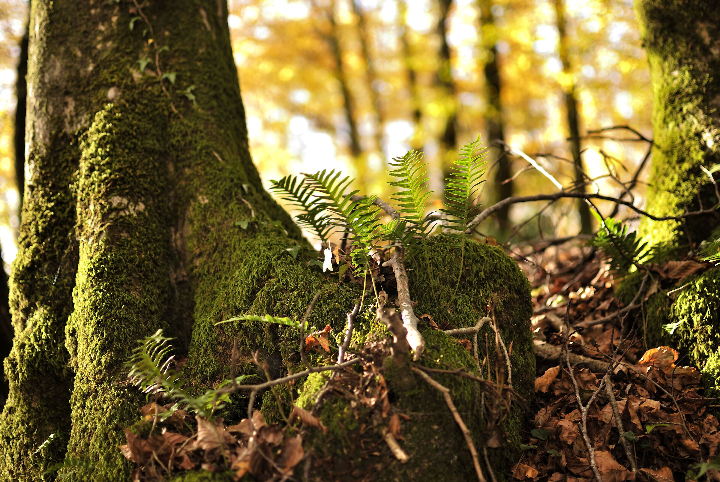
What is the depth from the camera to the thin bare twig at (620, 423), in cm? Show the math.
Edges: (604, 374), (635, 473)
Real size parallel to the image plane ~ 17.3 cm
Apparent size = sqrt((635 - 604)**2 + (473 - 374)**2) = 104 px
Focal length ~ 1040 px
Depth = focal length * real size / apparent size = 1040 * 17.3 / 104 = 173.0 cm
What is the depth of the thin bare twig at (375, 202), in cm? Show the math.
Edges: (352, 195), (399, 216)
Real size parallel to the image plane ~ 9.3 cm
Apparent size = sqrt((399 - 352)**2 + (216 - 195)**2) = 51 px
Depth = focal length * real size / apparent size = 1040 * 9.3 / 51 = 189.6 cm
